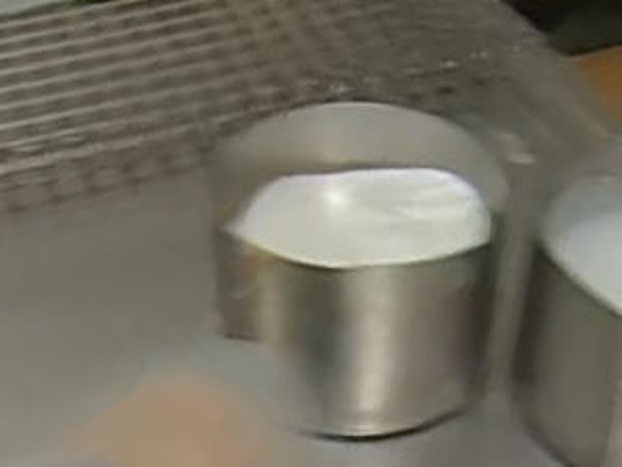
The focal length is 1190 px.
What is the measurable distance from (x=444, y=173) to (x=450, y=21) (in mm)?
312

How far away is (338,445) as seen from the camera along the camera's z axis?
1.913 ft

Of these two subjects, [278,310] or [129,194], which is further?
[129,194]

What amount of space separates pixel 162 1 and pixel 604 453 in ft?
1.836

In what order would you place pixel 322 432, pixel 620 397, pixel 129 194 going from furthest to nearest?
pixel 129 194 > pixel 322 432 > pixel 620 397

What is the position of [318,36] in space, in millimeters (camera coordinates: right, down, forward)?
(5, -149, 900)

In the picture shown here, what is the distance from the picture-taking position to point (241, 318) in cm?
56.8

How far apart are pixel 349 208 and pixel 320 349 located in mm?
87

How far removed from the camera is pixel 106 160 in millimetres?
754

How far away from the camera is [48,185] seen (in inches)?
29.33

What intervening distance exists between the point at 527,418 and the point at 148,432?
0.212m

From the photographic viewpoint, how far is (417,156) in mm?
633

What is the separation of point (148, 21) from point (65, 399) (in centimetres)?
40.7

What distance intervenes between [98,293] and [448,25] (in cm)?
39.3

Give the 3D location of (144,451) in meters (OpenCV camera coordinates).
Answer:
(-0.063, 0.083, 0.449)

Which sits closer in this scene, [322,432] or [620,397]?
[620,397]

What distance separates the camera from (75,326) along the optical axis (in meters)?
0.632

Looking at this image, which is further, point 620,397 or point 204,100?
point 204,100

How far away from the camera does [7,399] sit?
2.020ft

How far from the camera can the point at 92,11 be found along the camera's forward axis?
940 mm

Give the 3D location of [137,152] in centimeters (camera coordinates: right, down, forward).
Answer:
(-11.1, -5.2, 75.9)

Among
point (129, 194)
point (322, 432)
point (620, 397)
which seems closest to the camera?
point (620, 397)

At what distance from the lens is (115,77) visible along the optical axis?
86.5 cm
